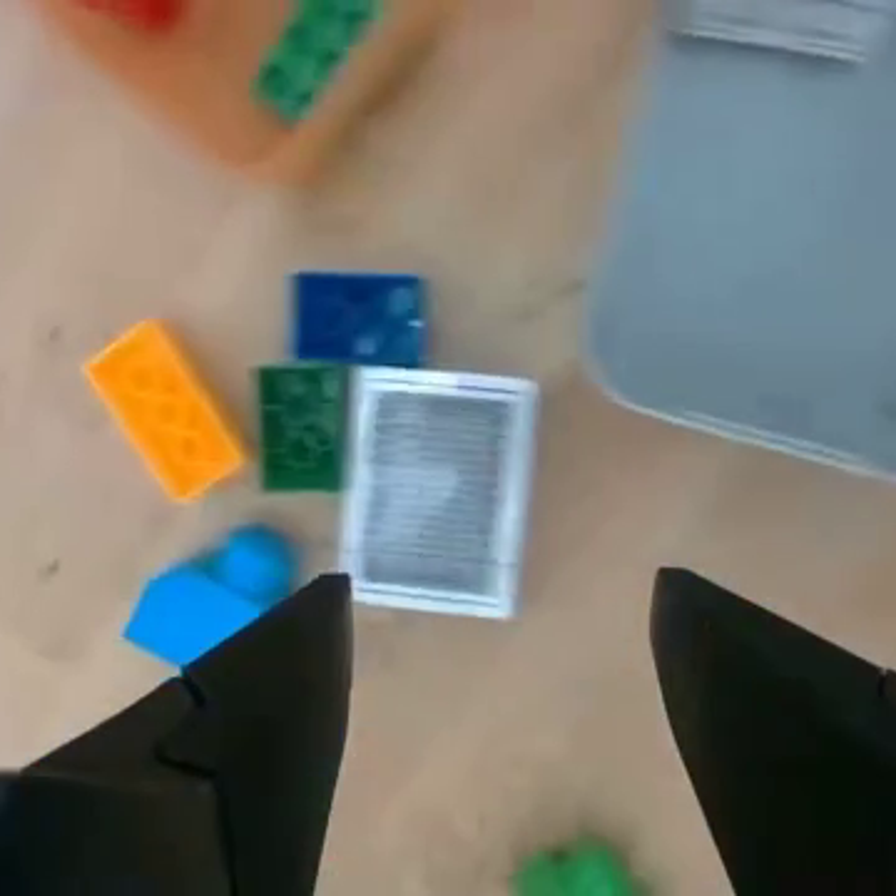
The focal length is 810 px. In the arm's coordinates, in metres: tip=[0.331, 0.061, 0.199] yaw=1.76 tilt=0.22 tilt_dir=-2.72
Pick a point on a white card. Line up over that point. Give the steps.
White card: at (436, 484)
Going straight down, the gripper lands at: (481, 437)
Error right in the picture ≈ -0.017 m
Error up in the picture ≈ -0.017 m
Picture right, in the arm's axes = (cos(yaw), sin(yaw)) = (cos(1.76), sin(1.76)) = (-0.188, 0.982)
Picture up, in the arm's axes = (-sin(yaw), cos(yaw)) = (-0.982, -0.188)
Move = error right × picture right + error up × picture up = -0.017 × (-0.188, 0.982) + (-0.017) × (-0.982, -0.188) = (0.020, -0.013) m
Goal = tip + move = (0.331, 0.061) + (0.020, -0.013) = (0.351, 0.048) m
Distance to move = √(0.020² + (-0.013)²) = 0.024 m
Lined up before the move (within 0.02 m)? 0.024 ≥ 0.02, so no
